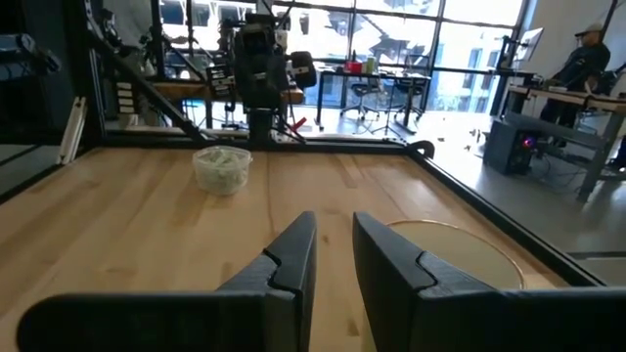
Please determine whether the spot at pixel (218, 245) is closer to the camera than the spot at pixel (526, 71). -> Yes
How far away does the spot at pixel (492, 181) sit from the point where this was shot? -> 9.5ft
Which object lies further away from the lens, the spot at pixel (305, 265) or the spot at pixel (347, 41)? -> The spot at pixel (347, 41)
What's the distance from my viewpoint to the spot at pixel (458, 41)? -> 13.5ft
